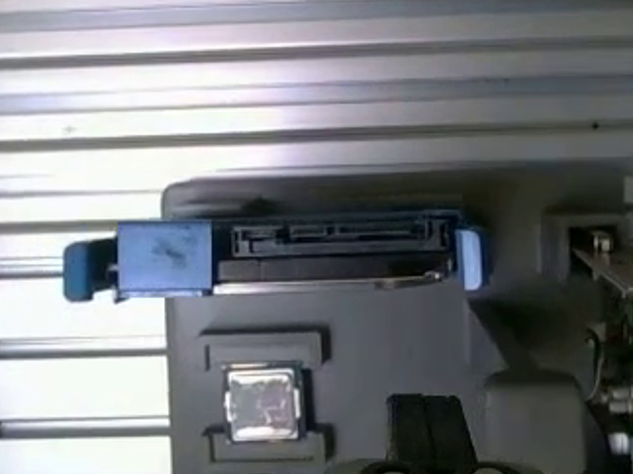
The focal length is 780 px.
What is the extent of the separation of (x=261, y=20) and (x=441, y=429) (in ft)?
0.865

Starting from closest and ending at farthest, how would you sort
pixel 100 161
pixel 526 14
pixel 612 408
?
pixel 612 408
pixel 526 14
pixel 100 161

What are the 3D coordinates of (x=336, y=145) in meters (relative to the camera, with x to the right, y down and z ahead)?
(0.010, -0.043, 0.367)

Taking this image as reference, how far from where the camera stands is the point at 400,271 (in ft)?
0.704

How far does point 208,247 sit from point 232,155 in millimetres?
163

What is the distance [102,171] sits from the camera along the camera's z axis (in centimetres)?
37.9

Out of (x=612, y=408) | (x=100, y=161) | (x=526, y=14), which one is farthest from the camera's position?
(x=100, y=161)

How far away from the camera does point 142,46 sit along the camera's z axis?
37.2cm

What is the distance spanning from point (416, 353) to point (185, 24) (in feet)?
0.625

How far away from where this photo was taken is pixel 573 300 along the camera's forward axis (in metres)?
0.357

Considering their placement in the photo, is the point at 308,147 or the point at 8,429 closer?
the point at 308,147

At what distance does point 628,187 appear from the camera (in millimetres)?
356

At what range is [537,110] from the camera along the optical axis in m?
0.357

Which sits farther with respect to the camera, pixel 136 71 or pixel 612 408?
pixel 136 71

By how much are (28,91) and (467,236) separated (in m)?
0.261

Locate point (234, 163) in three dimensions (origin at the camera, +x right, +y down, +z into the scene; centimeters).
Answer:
(-3.9, -3.5, 37.2)

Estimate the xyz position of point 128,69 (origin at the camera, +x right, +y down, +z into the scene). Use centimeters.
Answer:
(-9.0, -8.1, 37.3)

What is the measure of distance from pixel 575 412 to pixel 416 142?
17.1 cm

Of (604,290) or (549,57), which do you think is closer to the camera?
(604,290)

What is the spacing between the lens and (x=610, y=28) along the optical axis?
35.1 centimetres

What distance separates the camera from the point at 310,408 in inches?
14.60

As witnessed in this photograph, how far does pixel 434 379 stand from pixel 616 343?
9.4 centimetres

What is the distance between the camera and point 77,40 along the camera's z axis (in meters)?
0.374
